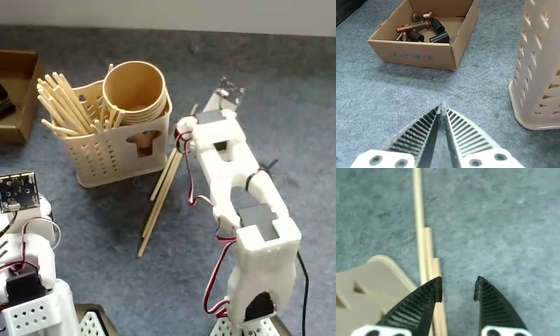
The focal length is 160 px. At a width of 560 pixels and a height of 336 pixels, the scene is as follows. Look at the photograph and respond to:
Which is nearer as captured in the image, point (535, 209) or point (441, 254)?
point (535, 209)

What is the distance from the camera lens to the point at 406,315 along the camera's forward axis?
0.086 meters

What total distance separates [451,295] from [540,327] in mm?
77

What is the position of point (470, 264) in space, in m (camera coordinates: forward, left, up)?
(0.131, -0.016, -0.011)

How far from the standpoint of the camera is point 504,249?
0.402 feet

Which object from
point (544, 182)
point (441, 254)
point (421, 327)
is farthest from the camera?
point (441, 254)

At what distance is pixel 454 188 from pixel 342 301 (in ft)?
0.351

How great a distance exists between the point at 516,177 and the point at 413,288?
122 mm

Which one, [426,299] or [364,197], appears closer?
[426,299]

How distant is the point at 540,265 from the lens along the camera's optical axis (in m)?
0.118

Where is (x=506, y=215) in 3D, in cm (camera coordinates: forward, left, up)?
(11.8, -4.1, 2.7)

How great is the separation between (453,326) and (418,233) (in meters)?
0.091

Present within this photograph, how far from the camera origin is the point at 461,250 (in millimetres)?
131

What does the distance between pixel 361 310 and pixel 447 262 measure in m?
0.070

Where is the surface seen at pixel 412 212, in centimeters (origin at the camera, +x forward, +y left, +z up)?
(13.5, 3.3, 3.4)

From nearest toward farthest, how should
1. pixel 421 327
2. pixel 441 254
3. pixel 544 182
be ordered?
1. pixel 421 327
2. pixel 544 182
3. pixel 441 254

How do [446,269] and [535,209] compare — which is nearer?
[535,209]

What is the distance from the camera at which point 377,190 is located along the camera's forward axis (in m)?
0.139

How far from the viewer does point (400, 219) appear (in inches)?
5.48

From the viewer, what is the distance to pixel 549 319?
4.91 inches

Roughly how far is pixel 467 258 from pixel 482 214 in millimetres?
38

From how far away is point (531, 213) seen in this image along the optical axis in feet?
0.372

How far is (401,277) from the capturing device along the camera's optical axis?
141 mm
